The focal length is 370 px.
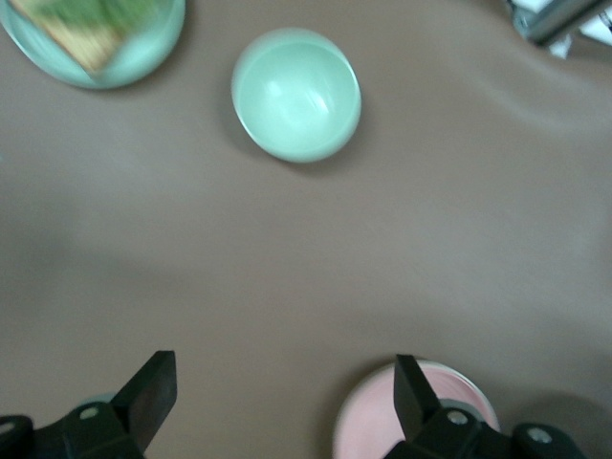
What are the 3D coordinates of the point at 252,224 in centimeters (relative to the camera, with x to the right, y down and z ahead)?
(-6.7, -1.1, 44.5)

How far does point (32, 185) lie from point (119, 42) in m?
0.194

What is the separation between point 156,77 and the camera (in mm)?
437

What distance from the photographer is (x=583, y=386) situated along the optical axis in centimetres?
47.1

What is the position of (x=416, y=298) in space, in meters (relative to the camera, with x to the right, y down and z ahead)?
(0.133, 0.081, 0.459)

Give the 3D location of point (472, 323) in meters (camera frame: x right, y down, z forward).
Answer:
(0.206, 0.113, 0.464)

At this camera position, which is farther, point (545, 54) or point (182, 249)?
point (545, 54)

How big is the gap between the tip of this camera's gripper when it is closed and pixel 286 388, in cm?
31.0

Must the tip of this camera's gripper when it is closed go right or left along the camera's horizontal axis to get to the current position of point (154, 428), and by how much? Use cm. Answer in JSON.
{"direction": "left", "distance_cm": 4.4}

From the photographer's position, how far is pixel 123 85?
0.434m

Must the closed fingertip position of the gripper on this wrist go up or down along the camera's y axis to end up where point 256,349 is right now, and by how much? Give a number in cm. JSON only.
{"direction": "down", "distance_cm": 7.7}

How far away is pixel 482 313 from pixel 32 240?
21.59 inches

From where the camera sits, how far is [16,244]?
0.425m

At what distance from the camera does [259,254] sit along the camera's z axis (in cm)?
44.6

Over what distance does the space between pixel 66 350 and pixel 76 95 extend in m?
0.299

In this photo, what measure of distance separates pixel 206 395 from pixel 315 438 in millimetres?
142

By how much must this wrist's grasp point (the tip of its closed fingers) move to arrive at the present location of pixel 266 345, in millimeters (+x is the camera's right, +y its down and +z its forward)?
(-41, 73, 282)

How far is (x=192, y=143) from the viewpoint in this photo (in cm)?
44.1

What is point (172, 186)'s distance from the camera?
0.439 metres

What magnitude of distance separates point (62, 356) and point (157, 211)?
7.91 inches

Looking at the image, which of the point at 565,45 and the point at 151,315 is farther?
the point at 565,45

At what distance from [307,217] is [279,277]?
3.15 inches

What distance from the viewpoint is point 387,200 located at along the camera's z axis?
1.498 ft

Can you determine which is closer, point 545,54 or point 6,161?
point 6,161

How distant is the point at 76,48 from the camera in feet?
1.348
